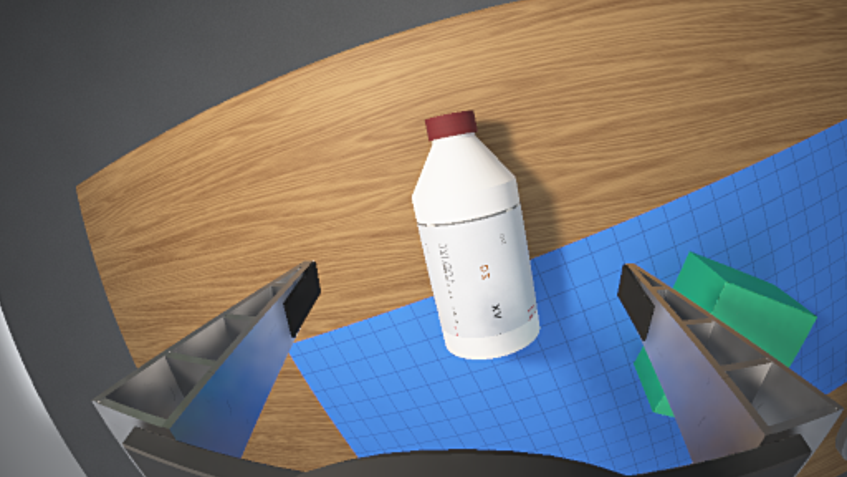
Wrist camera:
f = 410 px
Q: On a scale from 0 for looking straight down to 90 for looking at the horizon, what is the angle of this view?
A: Approx. 21°
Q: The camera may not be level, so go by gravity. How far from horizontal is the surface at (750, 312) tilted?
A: Approx. 0°
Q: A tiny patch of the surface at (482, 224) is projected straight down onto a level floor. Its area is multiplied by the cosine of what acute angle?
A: Approx. 21°
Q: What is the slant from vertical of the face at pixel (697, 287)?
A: Approx. 0°
